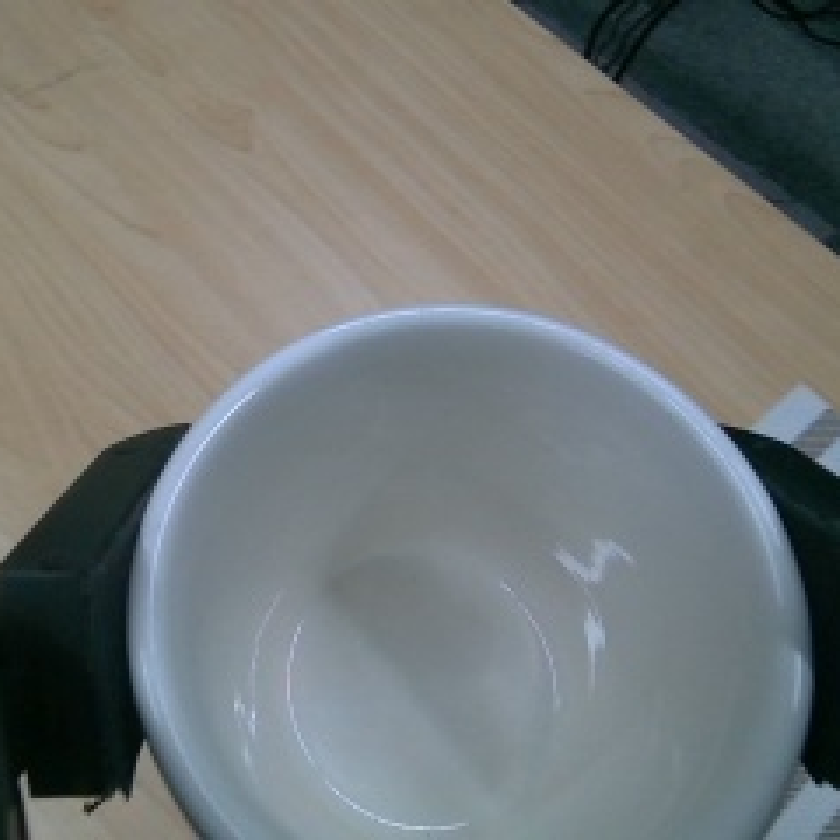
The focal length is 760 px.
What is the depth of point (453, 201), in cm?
35.1
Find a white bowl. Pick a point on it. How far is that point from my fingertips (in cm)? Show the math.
Where the fingertips would meet: at (433, 464), depth ≈ 11.2 cm
White bowl: at (470, 635), depth ≈ 9.6 cm
Ahead = object depth - fingertip depth = 9.6 - 11.2 = -1.6 cm
Right of the fingertips ≈ 0.3 cm
Down from the fingertips ≈ 2.1 cm
Distance = √(ahead² + right² + down²) = √((-1.6)² + 0.3² + 2.1²) = 2.7 cm
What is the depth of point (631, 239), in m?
0.348
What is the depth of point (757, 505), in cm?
7.6
